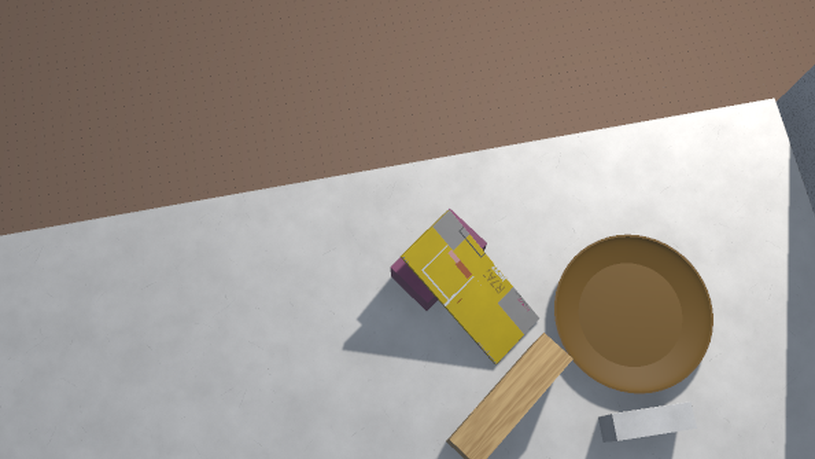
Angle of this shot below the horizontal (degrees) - 74 deg
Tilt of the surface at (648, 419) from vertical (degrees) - 90 deg
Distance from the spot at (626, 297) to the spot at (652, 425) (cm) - 17.6 cm
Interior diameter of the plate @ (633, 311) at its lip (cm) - 19.7 cm
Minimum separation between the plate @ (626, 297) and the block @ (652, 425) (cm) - 1.8 cm
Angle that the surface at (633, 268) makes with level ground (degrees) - 3 deg
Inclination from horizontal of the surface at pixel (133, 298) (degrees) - 0 deg
